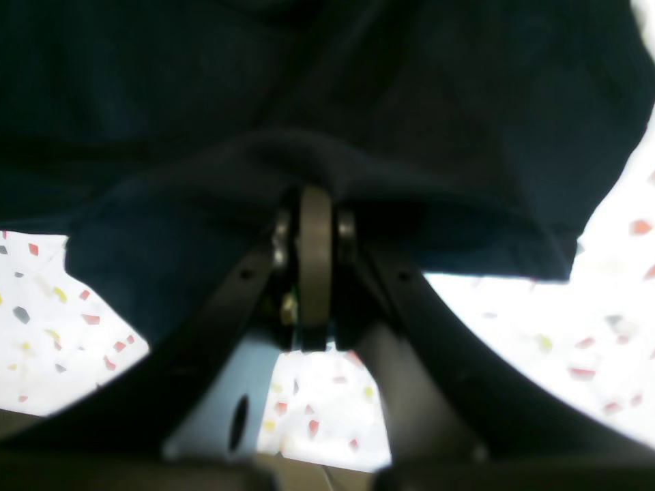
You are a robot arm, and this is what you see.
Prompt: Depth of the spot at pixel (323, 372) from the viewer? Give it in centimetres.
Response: 23.2 centimetres

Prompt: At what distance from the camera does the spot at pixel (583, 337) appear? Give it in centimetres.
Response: 19.4 centimetres

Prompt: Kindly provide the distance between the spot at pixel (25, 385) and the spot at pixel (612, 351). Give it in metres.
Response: 0.395 metres

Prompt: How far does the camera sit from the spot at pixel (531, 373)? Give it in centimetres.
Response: 20.5 centimetres

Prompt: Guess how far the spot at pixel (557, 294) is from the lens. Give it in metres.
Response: 0.189 metres

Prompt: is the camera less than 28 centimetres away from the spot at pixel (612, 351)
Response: yes

